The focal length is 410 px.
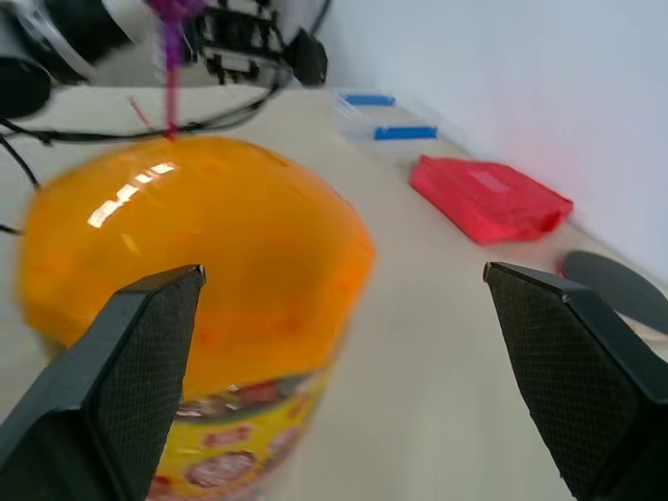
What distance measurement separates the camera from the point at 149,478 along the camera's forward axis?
7.0 centimetres

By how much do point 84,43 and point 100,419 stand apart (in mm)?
327

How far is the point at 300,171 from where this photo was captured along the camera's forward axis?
0.184 meters

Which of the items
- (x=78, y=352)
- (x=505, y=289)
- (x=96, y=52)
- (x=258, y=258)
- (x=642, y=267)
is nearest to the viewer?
(x=78, y=352)

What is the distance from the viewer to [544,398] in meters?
0.076

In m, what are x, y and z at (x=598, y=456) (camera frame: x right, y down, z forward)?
(0.042, 0.032, 0.062)

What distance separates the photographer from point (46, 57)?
295 millimetres

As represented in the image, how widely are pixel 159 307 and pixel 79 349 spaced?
0.015 meters

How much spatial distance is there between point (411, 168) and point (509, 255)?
22.3 centimetres

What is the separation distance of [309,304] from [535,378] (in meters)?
0.078

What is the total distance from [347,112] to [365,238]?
54.8 cm

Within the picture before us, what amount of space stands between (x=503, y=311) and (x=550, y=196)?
2.107 ft

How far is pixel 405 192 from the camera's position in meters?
0.605

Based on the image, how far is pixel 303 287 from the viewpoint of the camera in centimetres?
14.2

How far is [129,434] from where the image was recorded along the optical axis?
2.47 inches

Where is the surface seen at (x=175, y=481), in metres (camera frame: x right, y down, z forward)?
(-0.066, 0.102, 0.177)

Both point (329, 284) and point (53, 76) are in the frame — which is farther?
point (53, 76)

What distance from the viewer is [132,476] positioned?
6.3 centimetres

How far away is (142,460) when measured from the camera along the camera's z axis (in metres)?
0.067

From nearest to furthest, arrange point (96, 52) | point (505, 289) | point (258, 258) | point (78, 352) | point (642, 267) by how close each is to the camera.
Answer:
point (78, 352) < point (505, 289) < point (258, 258) < point (96, 52) < point (642, 267)

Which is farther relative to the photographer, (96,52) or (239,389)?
(96,52)

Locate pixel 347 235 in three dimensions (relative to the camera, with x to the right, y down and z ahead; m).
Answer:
(0.008, -0.005, 0.169)

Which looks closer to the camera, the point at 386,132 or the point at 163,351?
the point at 163,351
